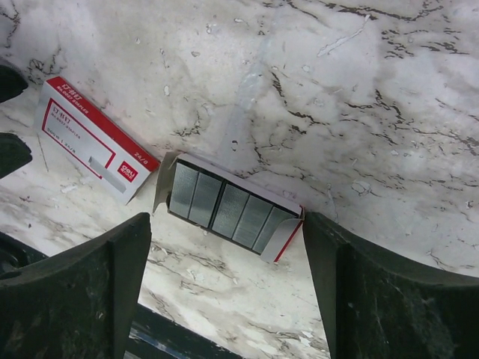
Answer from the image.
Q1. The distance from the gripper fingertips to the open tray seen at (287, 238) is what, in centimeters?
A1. 3.3 centimeters, roughly.

